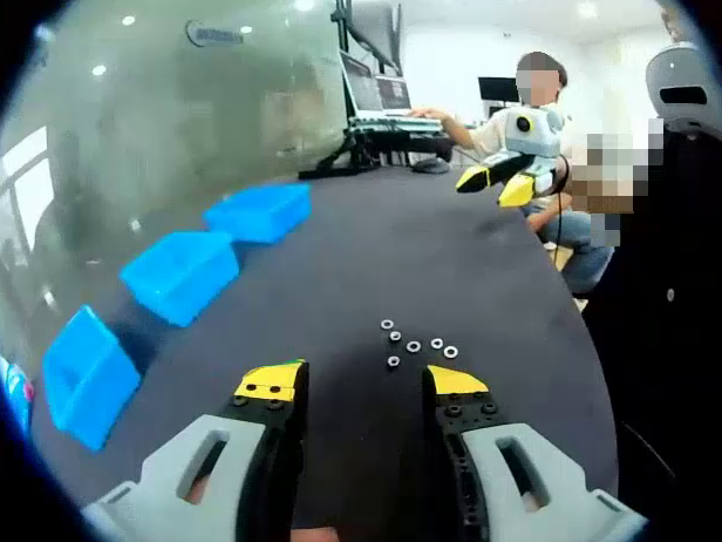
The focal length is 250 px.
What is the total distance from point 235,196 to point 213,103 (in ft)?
1.13

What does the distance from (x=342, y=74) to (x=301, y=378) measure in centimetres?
77.9

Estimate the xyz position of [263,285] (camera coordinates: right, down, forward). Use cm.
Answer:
(-10.6, 1.6, 25.4)

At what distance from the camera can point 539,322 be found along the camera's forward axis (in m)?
0.16

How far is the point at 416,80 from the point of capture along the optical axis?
77.50 inches

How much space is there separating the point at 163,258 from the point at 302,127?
0.81 m

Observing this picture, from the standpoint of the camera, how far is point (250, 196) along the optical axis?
1.417 ft

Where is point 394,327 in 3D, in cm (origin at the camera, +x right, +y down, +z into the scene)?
(2.6, 4.4, 18.8)

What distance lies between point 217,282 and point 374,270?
17.7 centimetres

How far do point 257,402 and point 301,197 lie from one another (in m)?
0.35

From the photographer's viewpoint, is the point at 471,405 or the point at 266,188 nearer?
the point at 471,405

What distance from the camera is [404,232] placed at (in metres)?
0.32

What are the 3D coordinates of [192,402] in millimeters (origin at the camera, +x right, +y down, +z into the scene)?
(-127, 100, 135)

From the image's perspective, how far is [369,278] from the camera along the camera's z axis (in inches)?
9.68

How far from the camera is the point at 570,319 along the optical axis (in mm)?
157

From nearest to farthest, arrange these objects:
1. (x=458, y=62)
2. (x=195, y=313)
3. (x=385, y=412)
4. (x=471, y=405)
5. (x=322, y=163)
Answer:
(x=471, y=405) → (x=385, y=412) → (x=195, y=313) → (x=322, y=163) → (x=458, y=62)

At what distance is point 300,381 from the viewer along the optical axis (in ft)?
0.32

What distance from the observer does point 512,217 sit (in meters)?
0.33

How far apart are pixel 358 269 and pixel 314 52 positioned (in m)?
1.15

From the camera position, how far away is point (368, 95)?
74.2 centimetres

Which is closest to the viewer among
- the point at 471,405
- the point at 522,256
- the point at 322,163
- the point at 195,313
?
the point at 471,405

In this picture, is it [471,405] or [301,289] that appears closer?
[471,405]

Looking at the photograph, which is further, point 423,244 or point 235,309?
point 423,244
